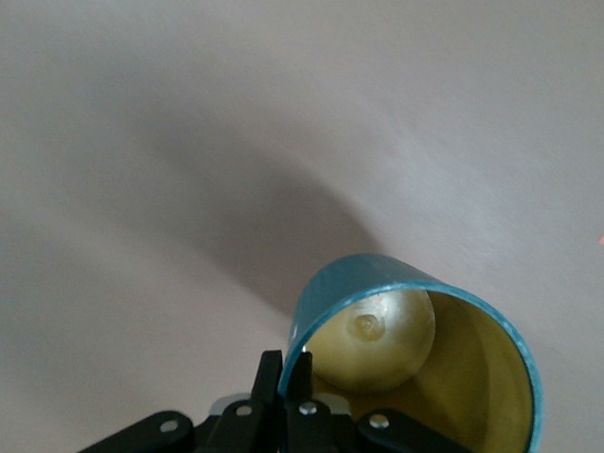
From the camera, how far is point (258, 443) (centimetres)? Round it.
11cm.
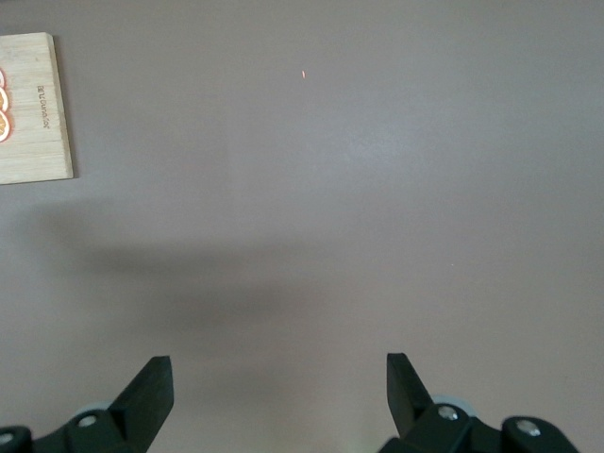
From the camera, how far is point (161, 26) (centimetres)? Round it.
60cm.
